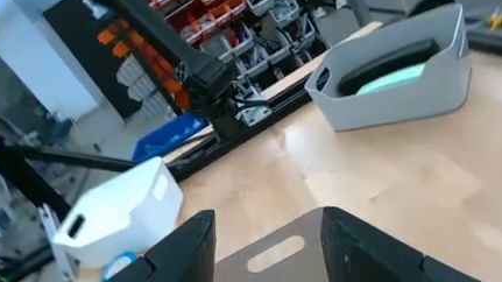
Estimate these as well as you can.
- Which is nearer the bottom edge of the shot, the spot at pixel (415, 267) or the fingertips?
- The spot at pixel (415, 267) is nearer the bottom of the shot than the fingertips.
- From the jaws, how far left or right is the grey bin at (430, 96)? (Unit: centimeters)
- Best guess: 22.7 cm right.
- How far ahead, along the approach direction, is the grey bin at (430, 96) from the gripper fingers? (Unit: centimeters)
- 35.2 cm along the approach axis.
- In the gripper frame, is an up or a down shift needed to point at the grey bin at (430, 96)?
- Shift down.
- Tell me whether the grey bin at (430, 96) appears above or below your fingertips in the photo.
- In the photo, the grey bin at (430, 96) is above the fingertips.
